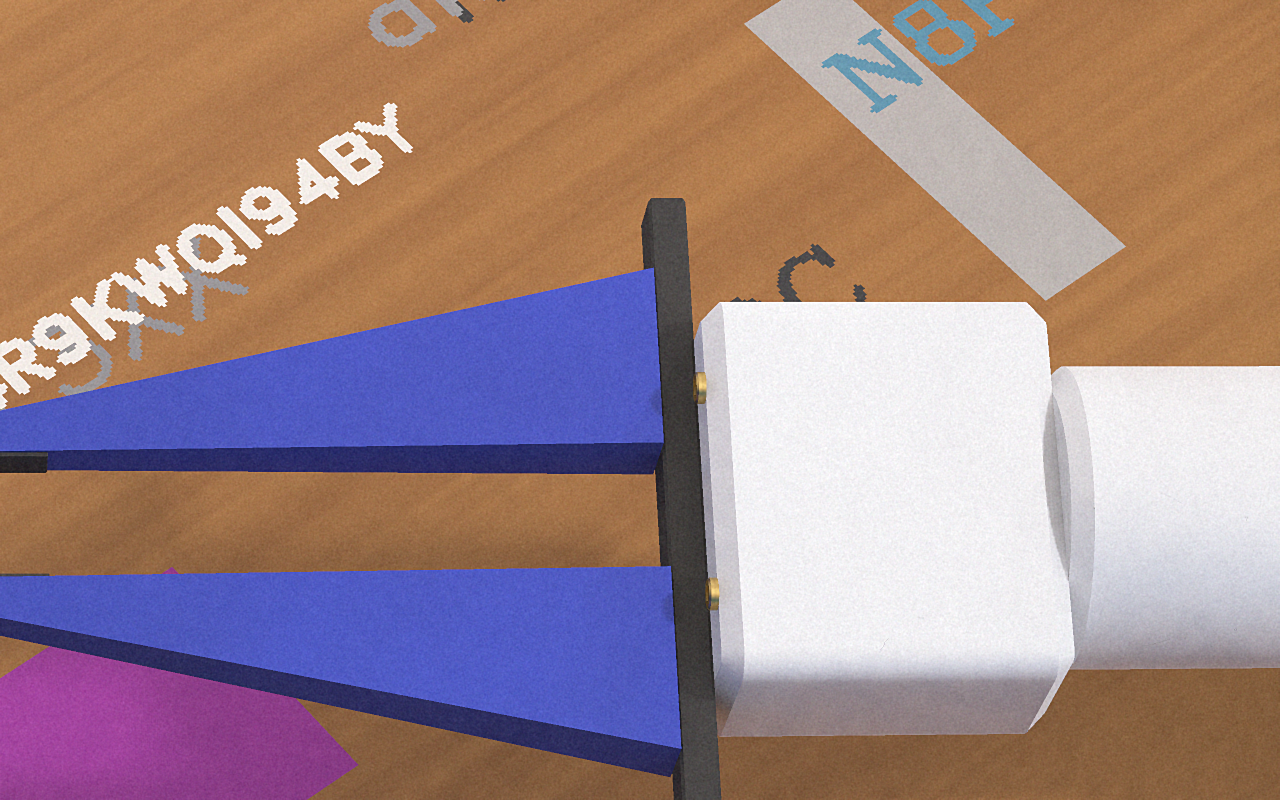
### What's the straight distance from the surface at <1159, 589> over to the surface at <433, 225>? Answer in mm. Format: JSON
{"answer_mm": 197}

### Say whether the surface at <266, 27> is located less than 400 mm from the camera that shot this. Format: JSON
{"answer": false}

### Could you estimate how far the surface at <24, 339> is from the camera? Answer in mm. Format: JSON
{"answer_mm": 991}

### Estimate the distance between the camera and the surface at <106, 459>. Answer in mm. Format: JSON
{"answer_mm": 864}

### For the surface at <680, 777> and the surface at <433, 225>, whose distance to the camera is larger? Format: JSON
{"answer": "surface at <433, 225>"}

